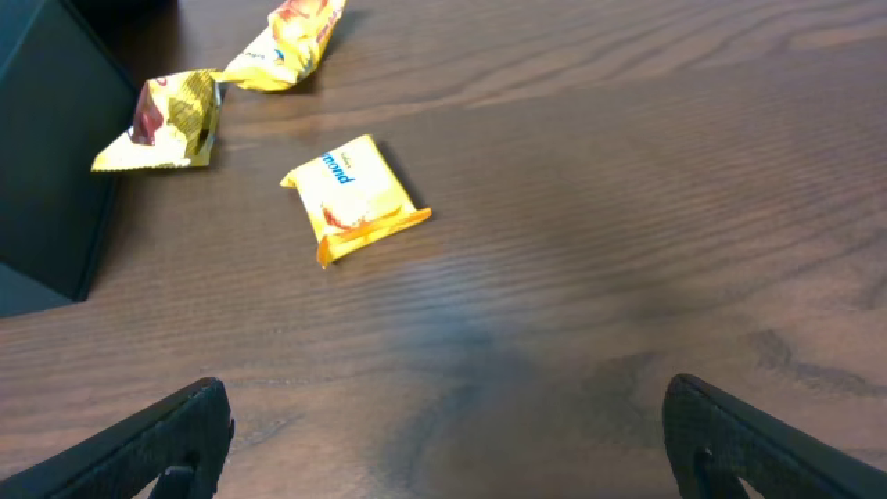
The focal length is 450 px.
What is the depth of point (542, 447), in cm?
18.0
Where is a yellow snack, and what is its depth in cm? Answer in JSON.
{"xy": [168, 139], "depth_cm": 26.0}
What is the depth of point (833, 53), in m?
0.292
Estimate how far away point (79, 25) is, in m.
0.287
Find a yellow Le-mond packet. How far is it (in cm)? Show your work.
Location: (355, 200)
Opposite edges: (333, 149), (377, 241)
Size in the image = sqrt((377 - 333)^2 + (241 - 149)^2) = 102 px
Real size: about 5.7 cm
Distance = focal length * real size / size in the image = 450 * 5.7 / 102 = 25.1 cm
